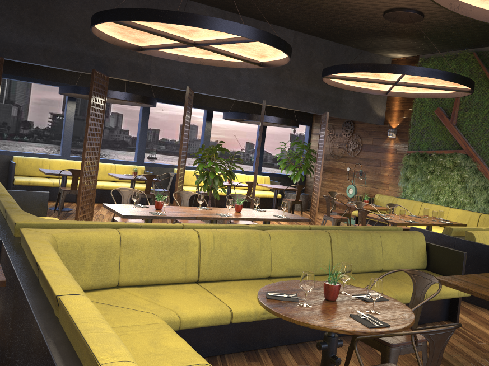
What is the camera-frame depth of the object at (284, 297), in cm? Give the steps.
Edge pixels: (266, 295), (298, 298)
Actual size parallel to the image plane ≈ 21.2 cm
Size in the image = √((298 − 266)² + (298 − 295)²) = 32 px
Focal length ≈ 500 px
Distance = focal length × actual size / size in the image = 500 × 21.2 / 32 = 331.2 cm
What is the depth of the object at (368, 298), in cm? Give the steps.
Edge pixels: (352, 295), (388, 301)
Actual size parallel to the image plane ≈ 24.9 cm
Size in the image = √((388 − 352)² + (301 − 295)²) = 36 px
Distance = focal length × actual size / size in the image = 500 × 24.9 / 36 = 345.8 cm
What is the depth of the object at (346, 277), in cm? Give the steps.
Edge pixels: (347, 264), (344, 294)
Actual size parallel to the image plane ≈ 21.2 cm
Size in the image = √((347 − 344)² + (294 − 264)²) = 30 px
Distance = focal length × actual size / size in the image = 500 × 21.2 / 30 = 353.3 cm
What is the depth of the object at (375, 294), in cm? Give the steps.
Edge pixels: (375, 278), (373, 314)
Actual size parallel to the image plane ≈ 22.6 cm
Size in the image = √((375 − 373)² + (314 − 278)²) = 36 px
Distance = focal length × actual size / size in the image = 500 × 22.6 / 36 = 313.9 cm
